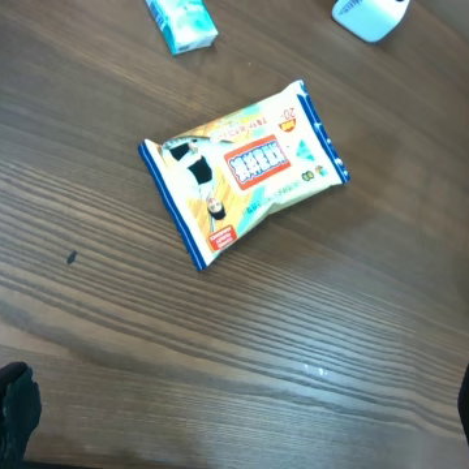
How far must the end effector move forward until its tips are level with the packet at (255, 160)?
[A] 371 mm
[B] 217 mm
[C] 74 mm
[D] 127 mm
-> A
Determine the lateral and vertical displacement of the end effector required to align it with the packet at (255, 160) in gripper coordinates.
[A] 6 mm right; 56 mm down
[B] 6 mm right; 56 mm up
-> A
